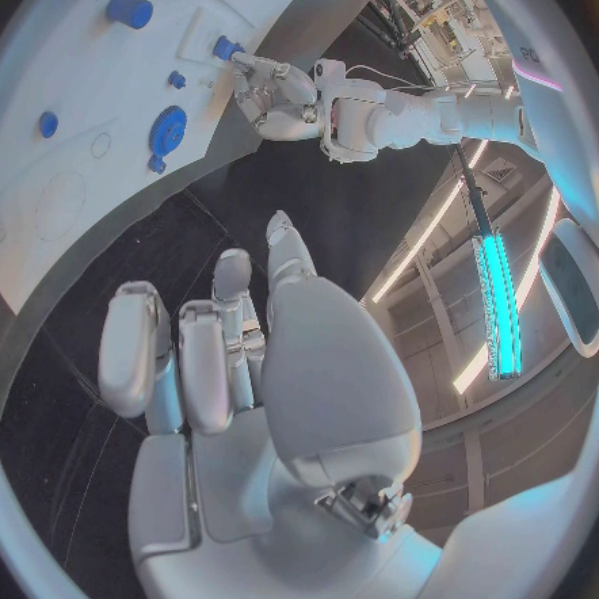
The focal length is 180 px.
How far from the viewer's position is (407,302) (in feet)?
9.648

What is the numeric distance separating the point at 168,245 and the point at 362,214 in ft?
3.768

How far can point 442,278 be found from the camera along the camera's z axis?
8.354 feet

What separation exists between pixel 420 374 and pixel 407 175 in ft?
7.482

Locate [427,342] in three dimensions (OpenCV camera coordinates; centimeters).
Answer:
(201.1, 53.6, 245.8)

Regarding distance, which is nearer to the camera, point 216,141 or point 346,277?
point 216,141

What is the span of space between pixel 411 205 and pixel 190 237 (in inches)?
58.57

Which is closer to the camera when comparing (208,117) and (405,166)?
(208,117)

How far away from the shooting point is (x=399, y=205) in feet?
3.889

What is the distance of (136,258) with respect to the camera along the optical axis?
0.513 m

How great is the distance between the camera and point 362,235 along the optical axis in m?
1.223

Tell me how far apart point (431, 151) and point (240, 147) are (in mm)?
1445

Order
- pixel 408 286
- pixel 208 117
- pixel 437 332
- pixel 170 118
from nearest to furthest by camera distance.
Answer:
1. pixel 170 118
2. pixel 208 117
3. pixel 437 332
4. pixel 408 286

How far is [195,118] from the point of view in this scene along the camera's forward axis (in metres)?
0.206

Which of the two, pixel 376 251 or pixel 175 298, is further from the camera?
pixel 376 251

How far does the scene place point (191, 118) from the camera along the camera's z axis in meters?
0.197

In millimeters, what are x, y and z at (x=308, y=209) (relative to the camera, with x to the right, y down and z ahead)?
(58, -443, 1071)

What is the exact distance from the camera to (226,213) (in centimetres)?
86.7

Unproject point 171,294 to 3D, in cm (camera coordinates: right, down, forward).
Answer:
(-52.2, -1.4, 63.4)

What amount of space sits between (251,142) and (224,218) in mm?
393

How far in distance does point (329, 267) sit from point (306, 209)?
37.2 cm

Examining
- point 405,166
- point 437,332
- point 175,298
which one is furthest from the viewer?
point 437,332

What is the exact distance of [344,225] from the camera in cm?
116.7
